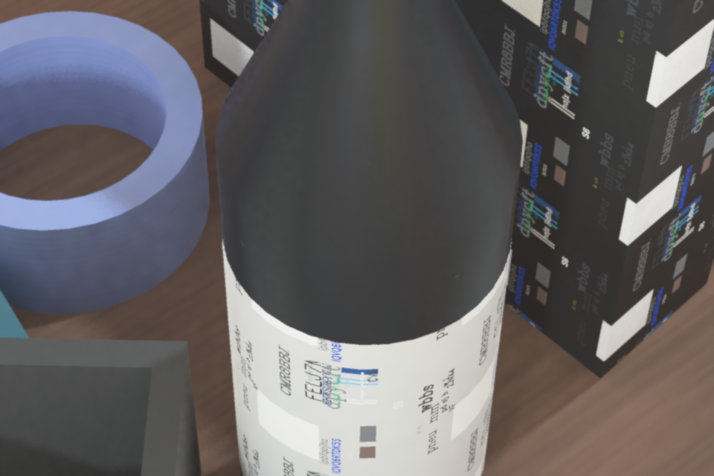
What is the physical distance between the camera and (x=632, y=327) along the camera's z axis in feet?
2.075

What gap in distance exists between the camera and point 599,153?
56.3cm

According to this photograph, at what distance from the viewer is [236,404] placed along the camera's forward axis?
0.544m

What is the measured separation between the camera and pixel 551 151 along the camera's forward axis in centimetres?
58.1

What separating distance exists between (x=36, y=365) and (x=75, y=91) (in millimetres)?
170

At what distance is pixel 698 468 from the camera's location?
2.031 feet

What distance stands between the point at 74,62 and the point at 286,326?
24.4 cm

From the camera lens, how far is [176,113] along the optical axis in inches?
25.54

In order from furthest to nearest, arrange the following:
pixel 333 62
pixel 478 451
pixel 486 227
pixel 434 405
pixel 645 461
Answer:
pixel 645 461 → pixel 478 451 → pixel 434 405 → pixel 486 227 → pixel 333 62

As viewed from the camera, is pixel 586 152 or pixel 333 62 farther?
pixel 586 152

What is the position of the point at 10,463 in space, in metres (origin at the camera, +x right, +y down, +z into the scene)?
(-0.111, 0.072, 0.597)

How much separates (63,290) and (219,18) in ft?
0.401

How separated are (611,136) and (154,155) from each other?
16.7 cm

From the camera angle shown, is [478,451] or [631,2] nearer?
[631,2]

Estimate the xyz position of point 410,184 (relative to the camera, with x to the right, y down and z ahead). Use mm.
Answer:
(12, -12, 430)

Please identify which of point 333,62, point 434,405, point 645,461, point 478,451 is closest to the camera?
point 333,62

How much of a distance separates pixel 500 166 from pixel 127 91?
0.269m

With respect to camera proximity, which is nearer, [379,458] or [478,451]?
[379,458]

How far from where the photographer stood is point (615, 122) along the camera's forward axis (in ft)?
1.797

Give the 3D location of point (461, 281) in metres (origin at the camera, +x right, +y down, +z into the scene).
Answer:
(0.026, 0.011, 0.458)

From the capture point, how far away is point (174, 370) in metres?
0.551

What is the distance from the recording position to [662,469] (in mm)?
619

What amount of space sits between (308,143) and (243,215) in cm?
3.2
